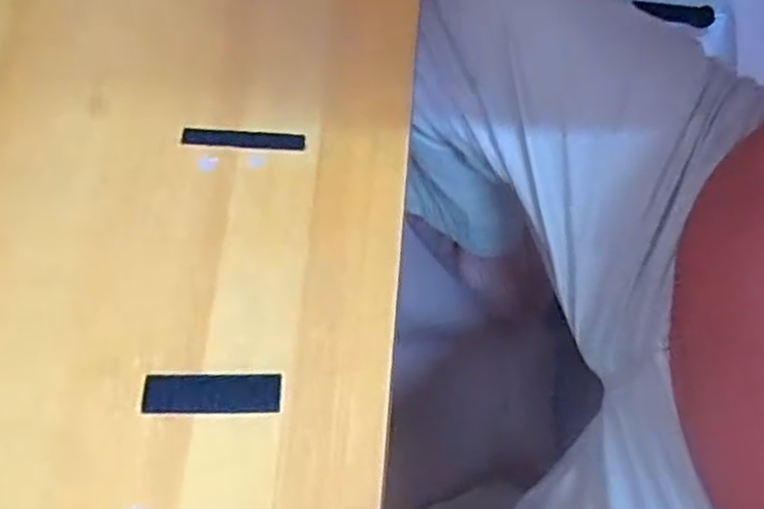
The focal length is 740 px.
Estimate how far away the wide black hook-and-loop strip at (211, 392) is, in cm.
37.2
